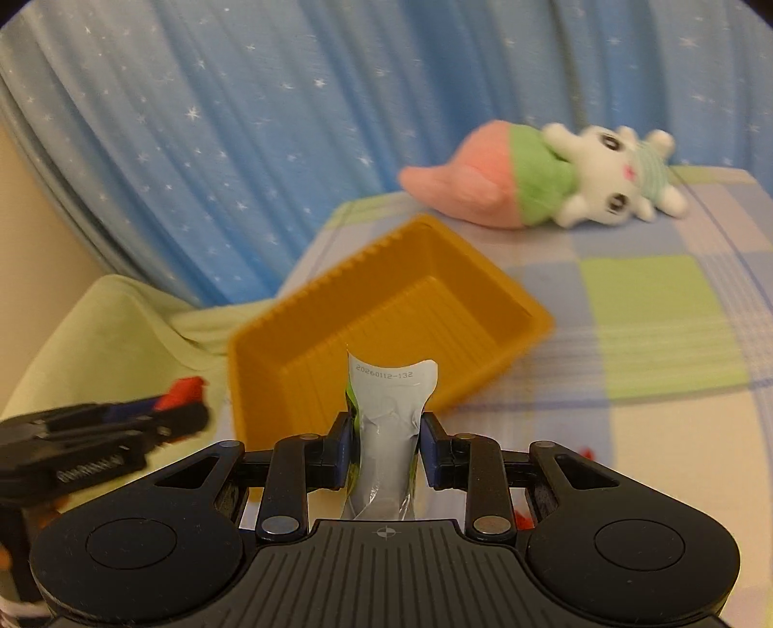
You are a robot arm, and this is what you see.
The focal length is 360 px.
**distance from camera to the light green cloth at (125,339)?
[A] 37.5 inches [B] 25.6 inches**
A

